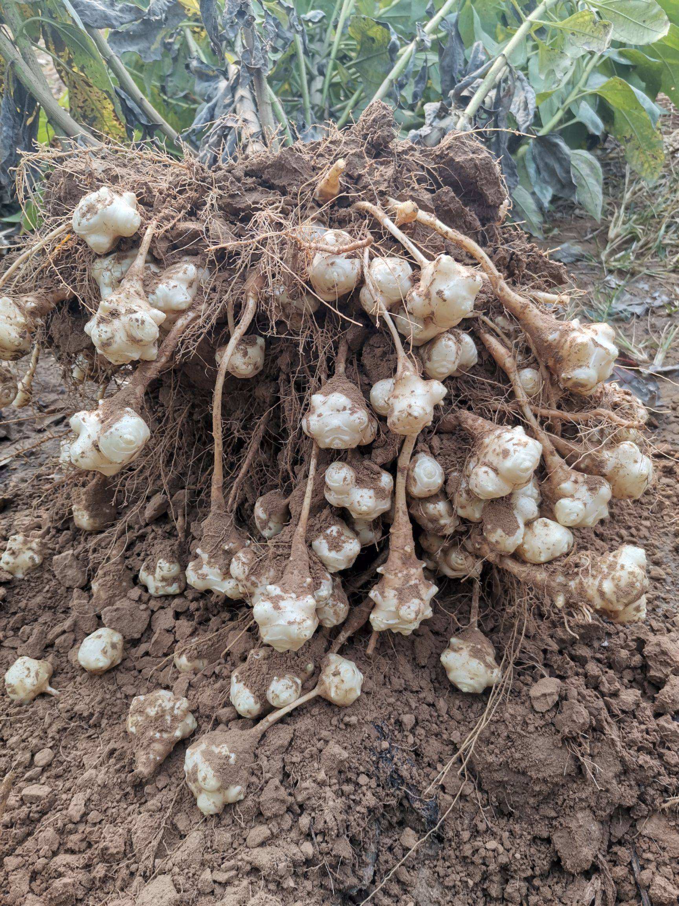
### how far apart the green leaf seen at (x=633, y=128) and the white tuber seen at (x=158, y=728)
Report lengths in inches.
35.6 in

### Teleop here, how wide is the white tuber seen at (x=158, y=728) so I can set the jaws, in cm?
Probably around 4.9 cm.

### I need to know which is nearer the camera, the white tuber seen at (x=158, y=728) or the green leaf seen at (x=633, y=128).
The white tuber sits closer.

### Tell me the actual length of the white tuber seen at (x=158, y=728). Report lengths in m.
I'd guess 0.070 m.

